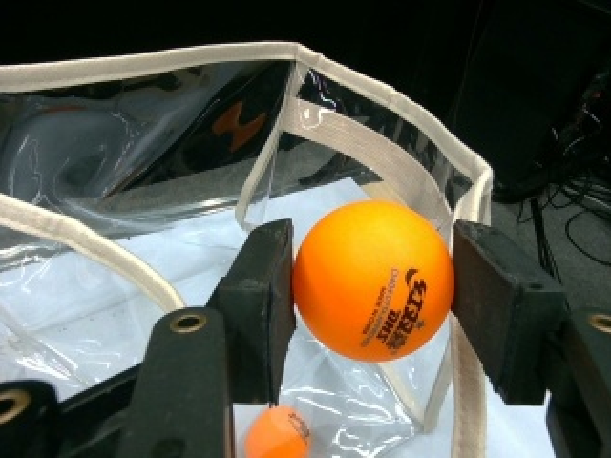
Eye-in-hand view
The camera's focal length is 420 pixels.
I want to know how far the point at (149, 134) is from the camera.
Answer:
I'd say 25.6 cm.
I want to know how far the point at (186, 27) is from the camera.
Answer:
I'd say 91.1 cm.
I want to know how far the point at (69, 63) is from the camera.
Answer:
I'd say 19.7 cm.
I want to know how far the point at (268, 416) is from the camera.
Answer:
I'd say 25.3 cm.
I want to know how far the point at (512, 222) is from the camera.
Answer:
I'd say 143.5 cm.
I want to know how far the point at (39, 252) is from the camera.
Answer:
I'd say 36.2 cm.
